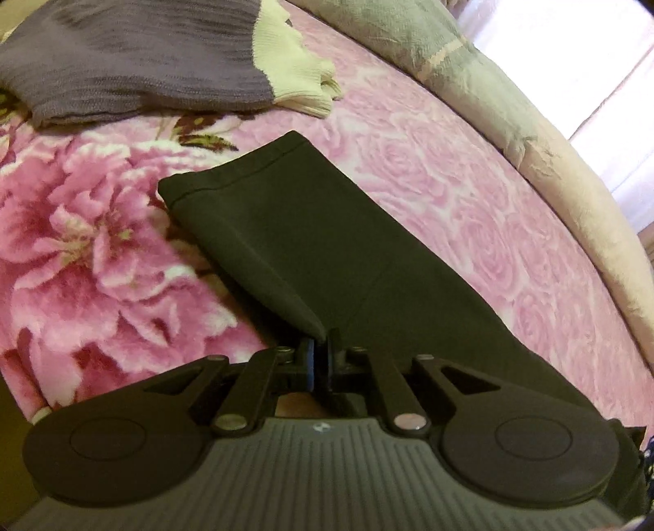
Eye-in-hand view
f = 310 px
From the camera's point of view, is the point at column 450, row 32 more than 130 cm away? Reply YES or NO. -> NO.
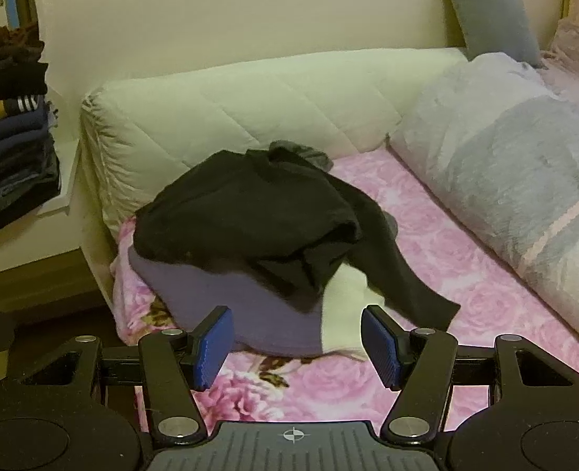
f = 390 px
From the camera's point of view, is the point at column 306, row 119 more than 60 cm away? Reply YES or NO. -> YES.
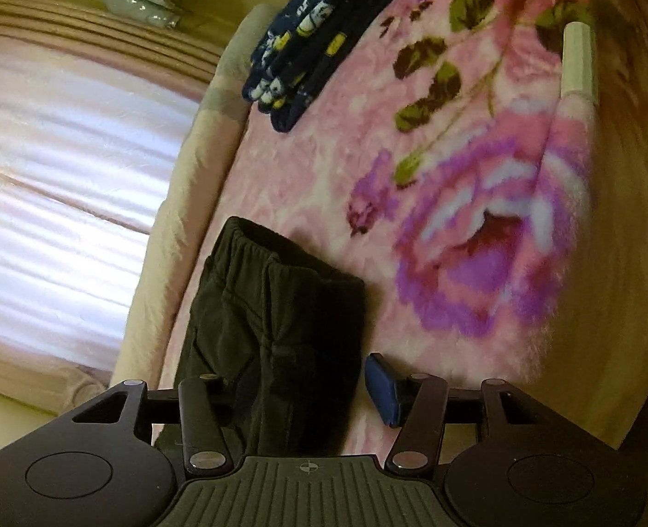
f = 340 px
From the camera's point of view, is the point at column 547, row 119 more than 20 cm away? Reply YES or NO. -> NO.
